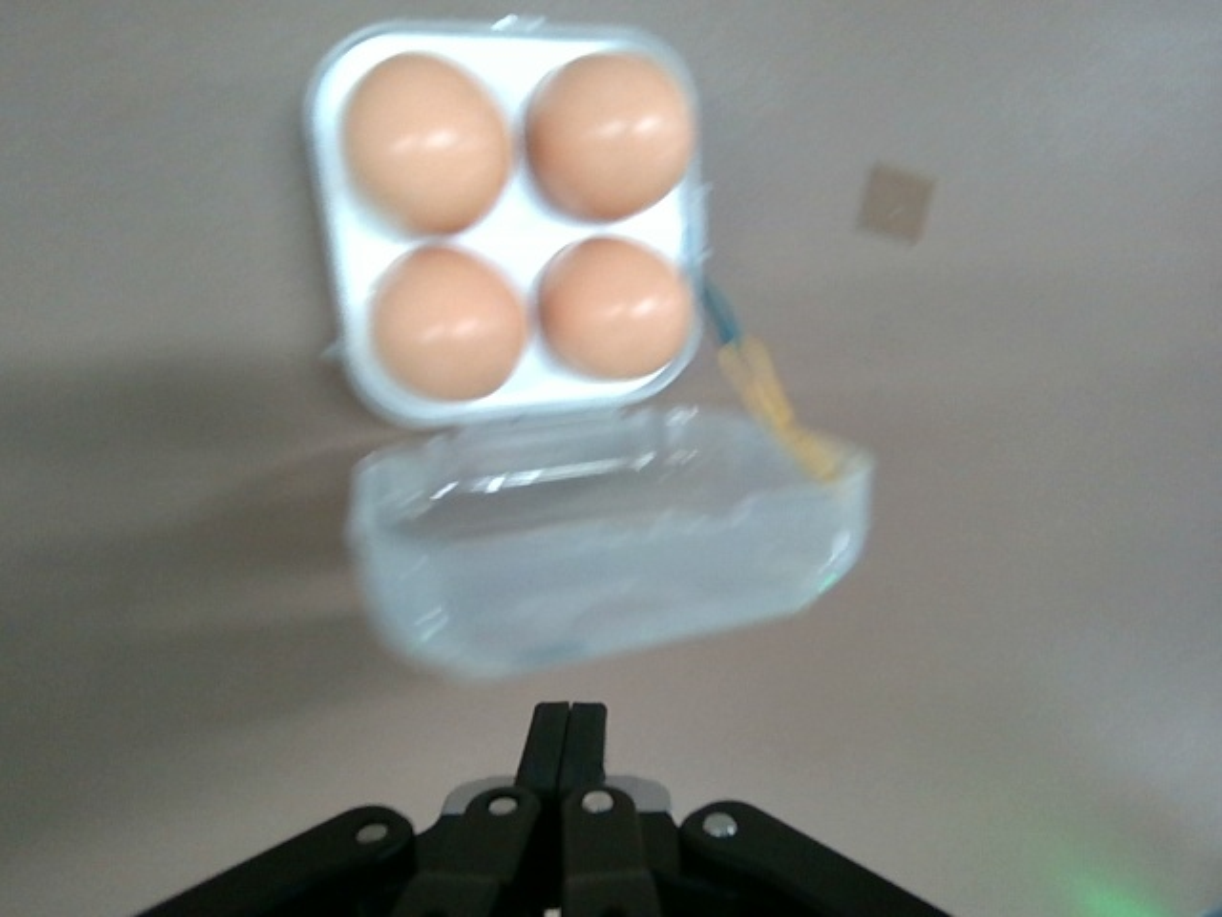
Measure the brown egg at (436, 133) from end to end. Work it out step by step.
Real span ≈ 4.0 cm
Edges: (371, 199), (482, 88)
Apparent span = √((482 − 371)² + (199 − 88)²) = 157 px
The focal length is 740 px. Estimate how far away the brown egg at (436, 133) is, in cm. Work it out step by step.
Distance from the camera = focal length × real span / apparent span = 740 × 4.0 / 157 = 18.9 cm
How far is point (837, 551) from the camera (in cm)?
27.4
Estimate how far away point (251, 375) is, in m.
0.213
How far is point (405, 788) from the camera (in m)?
0.266
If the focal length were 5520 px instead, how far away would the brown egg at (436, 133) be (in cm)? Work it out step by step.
Distance from the camera = focal length × real span / apparent span = 5520 × 4.0 / 157 = 140.6 cm
